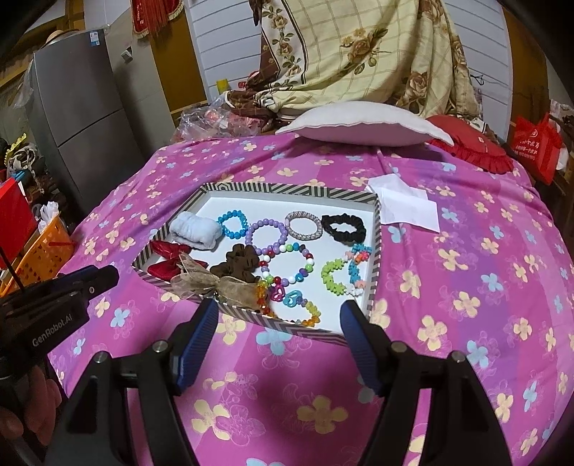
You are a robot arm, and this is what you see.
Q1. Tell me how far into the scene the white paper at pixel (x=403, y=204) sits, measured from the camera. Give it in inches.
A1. 12.1 inches

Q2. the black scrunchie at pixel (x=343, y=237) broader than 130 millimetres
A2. No

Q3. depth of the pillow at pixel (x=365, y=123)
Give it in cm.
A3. 40.4 centimetres

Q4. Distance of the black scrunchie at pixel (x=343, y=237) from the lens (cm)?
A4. 29.1 centimetres

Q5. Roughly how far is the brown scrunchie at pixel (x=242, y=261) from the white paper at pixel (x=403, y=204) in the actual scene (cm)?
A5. 26.4 centimetres

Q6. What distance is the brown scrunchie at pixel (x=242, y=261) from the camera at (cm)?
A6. 27.5 centimetres

